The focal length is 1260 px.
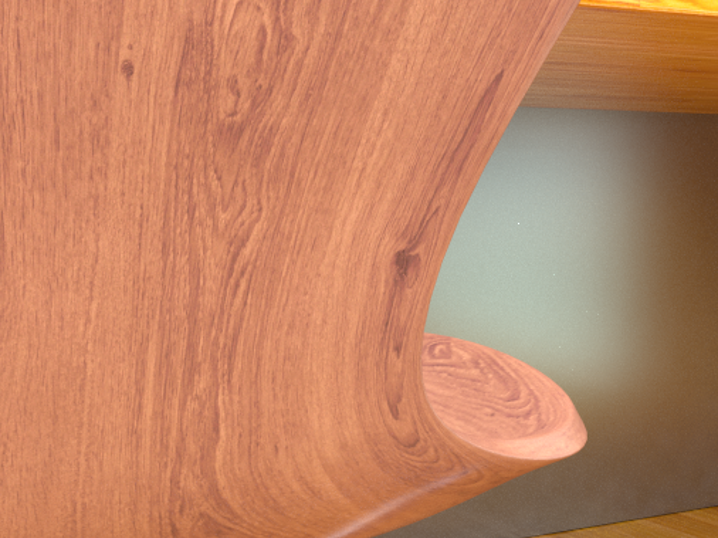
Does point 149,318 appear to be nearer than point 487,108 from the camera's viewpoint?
Yes

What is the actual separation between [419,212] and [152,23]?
7 centimetres

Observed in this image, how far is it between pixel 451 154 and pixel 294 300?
48mm

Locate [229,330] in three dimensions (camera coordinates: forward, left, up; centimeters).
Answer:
(26, 3, -1)

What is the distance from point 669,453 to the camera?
1.74m

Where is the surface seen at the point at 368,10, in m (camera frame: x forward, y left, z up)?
(0.25, 0.00, 0.05)

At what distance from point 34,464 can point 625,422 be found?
5.03ft

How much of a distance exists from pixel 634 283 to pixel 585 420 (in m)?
0.20

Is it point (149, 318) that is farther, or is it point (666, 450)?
point (666, 450)

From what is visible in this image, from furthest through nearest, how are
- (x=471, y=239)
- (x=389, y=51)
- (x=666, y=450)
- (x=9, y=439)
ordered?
(x=666, y=450)
(x=471, y=239)
(x=389, y=51)
(x=9, y=439)

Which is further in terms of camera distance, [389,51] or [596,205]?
[596,205]

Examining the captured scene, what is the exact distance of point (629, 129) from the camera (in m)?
1.68

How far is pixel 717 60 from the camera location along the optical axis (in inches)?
40.7

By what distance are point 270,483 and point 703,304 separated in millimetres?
1571

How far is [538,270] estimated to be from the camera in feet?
5.31

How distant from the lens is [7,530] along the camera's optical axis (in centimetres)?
24

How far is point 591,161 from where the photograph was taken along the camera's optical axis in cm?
165

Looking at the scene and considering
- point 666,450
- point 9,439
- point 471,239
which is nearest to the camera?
point 9,439

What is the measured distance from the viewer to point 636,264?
1.70m

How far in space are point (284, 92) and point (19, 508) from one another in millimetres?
96

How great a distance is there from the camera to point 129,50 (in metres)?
0.23

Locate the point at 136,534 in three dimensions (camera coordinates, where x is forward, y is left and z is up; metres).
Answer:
(0.26, 0.05, -0.06)

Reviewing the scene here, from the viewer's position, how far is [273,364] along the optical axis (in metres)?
0.26
